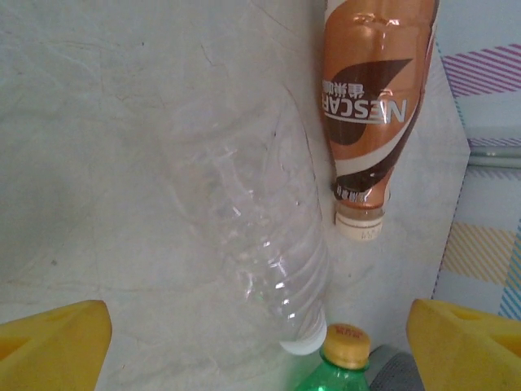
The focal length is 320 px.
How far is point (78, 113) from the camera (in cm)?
10.9
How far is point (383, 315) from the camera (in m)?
0.34
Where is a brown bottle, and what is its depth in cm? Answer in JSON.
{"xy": [378, 42], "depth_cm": 15.5}
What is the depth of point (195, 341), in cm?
16.1
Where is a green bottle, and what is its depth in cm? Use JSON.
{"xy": [346, 348], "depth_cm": 20.4}
